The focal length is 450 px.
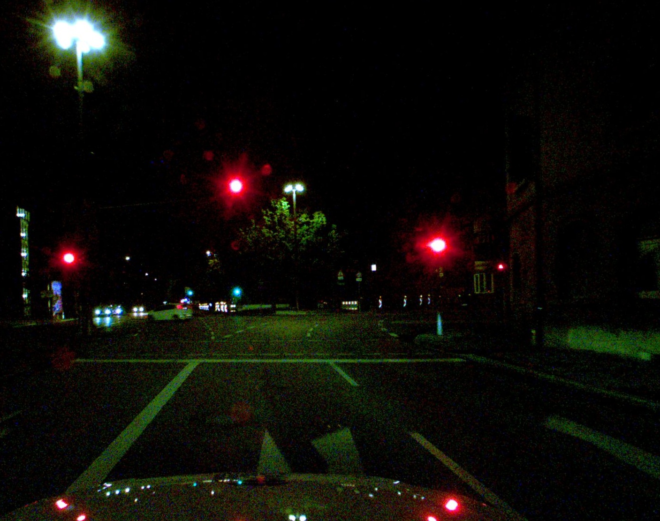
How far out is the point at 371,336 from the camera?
18166 millimetres

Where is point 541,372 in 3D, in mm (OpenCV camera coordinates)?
(3757, 2033, 9050)

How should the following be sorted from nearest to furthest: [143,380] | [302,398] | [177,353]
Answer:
[302,398] < [143,380] < [177,353]

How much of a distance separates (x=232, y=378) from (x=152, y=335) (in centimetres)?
1308

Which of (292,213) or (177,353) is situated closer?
(177,353)

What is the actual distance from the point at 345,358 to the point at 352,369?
5.66 feet

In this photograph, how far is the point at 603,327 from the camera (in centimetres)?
1106

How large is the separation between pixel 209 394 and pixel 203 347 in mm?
7407

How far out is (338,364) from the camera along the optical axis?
1062 cm

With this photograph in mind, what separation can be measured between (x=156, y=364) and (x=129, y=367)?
26.3 inches

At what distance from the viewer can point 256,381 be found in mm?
8239

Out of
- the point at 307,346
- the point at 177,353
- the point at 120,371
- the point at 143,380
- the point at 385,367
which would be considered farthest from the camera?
the point at 307,346

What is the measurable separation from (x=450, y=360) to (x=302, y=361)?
11.3ft

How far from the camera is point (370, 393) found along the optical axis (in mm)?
7370

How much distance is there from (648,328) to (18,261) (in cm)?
7969

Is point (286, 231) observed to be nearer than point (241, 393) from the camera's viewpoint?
No

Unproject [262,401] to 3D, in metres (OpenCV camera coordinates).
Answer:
(-1.02, 2.10, 6.69)

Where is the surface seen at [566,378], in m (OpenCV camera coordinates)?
(3.88, 1.98, 8.39)

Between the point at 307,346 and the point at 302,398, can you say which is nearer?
the point at 302,398

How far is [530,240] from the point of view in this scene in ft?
47.2

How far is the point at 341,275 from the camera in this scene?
154 feet

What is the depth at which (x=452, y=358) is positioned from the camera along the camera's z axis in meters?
11.8

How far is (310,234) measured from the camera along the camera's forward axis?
170ft
